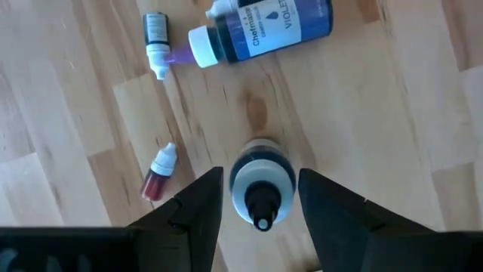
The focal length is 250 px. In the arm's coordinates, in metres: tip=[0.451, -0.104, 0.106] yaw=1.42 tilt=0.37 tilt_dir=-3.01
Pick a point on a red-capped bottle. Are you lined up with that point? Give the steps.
Red-capped bottle: at (161, 169)
Spot straight below the gripper: (265, 181)
Gap right in the image ≈ -0.081 m
Gap up in the image ≈ -0.004 m
Image right, in the arm's axes = (cos(yaw), sin(yaw)) = (cos(1.42), sin(1.42)) = (0.150, 0.989)
Image up, in the arm's axes = (-sin(yaw), cos(yaw)) = (-0.989, 0.150)
Move = gap right × image right + gap up × image up = -0.081 × (0.150, 0.989) + (-0.004) × (-0.989, 0.150) = (-0.008, -0.081) m
Goal = tip + move = (0.451, -0.104) + (-0.008, -0.081) = (0.443, -0.185) m
Length of the move = √((-0.008)² + (-0.081)²) = 0.081 m
Lined up (within 0.02 m)? 0.081 ≥ 0.02, so no
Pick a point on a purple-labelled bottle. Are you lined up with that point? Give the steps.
Purple-labelled bottle: at (270, 25)
Spot straight below the gripper: (265, 181)
Gap right in the image ≈ 0.003 m
Gap up in the image ≈ 0.092 m
Image right, in the arm's axes = (cos(yaw), sin(yaw)) = (cos(1.42), sin(1.42)) = (0.150, 0.989)
Image up, in the arm's axes = (-sin(yaw), cos(yaw)) = (-0.989, 0.150)
Move = gap right × image right + gap up × image up = 0.003 × (0.150, 0.989) + 0.092 × (-0.989, 0.150) = (-0.091, 0.017) m
Goal = tip + move = (0.451, -0.104) + (-0.091, 0.017) = (0.360, -0.087) m
Length of the move = √((-0.091)² + 0.017²) = 0.093 m
Lined up (within 0.02 m)? 0.093 ≥ 0.02, so no
